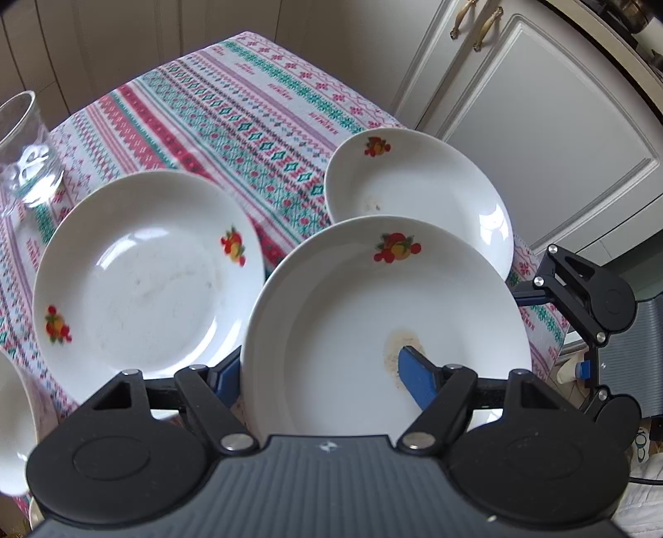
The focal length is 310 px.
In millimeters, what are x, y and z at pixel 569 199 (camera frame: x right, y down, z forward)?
(620, -202, 595)

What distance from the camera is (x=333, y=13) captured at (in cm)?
66.6

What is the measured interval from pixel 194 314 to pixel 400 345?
0.14 m

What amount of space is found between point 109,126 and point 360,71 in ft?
2.56

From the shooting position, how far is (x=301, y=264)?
14.3 centimetres

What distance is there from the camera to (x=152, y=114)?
26.1 cm

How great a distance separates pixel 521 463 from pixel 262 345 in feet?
0.36

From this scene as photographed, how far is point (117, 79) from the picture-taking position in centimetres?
57.1

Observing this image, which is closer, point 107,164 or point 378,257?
point 378,257

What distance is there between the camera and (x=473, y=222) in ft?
0.91

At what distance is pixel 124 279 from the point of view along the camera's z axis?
19.8 centimetres

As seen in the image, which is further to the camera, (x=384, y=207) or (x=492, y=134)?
(x=492, y=134)

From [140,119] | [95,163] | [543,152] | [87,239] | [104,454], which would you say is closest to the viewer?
[104,454]

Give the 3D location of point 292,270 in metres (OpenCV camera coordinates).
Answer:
(-0.016, -0.003, 0.141)

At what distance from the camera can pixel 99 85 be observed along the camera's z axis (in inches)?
21.10

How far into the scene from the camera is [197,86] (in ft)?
0.94

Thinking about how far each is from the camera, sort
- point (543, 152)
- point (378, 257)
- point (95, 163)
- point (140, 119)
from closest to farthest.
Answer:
point (378, 257) → point (95, 163) → point (140, 119) → point (543, 152)

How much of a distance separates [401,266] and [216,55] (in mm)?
379

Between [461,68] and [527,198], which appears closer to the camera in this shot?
[461,68]

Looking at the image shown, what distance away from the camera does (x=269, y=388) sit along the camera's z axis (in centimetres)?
13.2

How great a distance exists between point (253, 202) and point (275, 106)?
0.436 feet

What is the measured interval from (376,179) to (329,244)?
152 millimetres

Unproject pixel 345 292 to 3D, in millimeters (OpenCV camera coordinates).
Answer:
(9, 7, 156)
